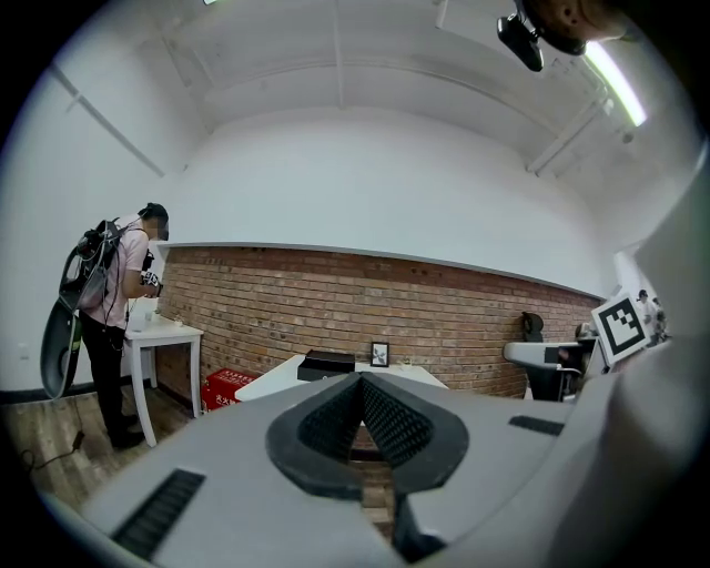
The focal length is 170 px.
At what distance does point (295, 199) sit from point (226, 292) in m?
0.847

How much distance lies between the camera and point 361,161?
1088 millimetres

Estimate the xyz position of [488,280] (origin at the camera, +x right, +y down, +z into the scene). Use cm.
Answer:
(100.9, -3.8, 108.6)

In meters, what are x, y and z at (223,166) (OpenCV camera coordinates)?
(-1.251, -1.113, 1.125)

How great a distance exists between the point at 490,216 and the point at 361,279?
109.5 centimetres

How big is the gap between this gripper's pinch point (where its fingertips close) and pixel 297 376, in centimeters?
65.6

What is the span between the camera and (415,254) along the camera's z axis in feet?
3.173

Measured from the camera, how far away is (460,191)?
3.411 ft

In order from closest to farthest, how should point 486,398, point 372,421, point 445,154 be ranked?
point 486,398
point 372,421
point 445,154

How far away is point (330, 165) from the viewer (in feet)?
3.562

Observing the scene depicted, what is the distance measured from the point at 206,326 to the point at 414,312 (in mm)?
1527

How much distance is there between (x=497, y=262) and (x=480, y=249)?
0.543 feet

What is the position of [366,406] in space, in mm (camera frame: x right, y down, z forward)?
(7, 81, 96)

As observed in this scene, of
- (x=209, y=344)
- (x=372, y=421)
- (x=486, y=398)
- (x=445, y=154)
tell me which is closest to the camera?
(x=486, y=398)

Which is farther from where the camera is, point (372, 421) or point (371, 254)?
point (371, 254)

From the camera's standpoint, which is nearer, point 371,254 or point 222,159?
point 371,254

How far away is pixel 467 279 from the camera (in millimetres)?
1086

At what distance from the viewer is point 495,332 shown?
1013 millimetres

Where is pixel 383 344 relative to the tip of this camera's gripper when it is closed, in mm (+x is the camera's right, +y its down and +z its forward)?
(155, 313, 878)

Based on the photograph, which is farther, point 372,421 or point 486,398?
point 372,421

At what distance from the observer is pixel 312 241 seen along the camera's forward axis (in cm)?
98.1

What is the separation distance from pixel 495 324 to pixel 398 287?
2.662ft

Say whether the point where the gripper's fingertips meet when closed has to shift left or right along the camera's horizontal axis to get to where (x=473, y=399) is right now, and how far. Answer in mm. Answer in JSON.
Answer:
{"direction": "right", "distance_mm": 50}

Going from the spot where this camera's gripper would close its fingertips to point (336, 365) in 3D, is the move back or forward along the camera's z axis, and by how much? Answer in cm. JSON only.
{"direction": "forward", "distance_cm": 63.2}

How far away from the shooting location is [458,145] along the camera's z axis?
43.70 inches

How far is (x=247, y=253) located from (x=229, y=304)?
404mm

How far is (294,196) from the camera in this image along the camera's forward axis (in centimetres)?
104.2
